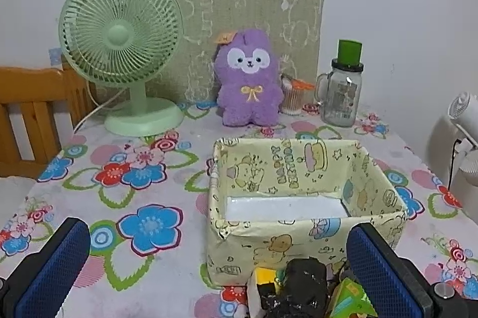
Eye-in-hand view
Interpolating halfway from the green lid toward the purple plush, is the new point to the right or left of where you started? left
Viewed in portrait after an anticlockwise quarter-turn, does the green lid lie toward the bottom or top? top
If you cut the photo in half but wanted to keep the green desk fan, which half would you throw away, right or left? right
Of the green desk fan and the purple plush, how many sit further left in the photo than the purple plush: one or none? one
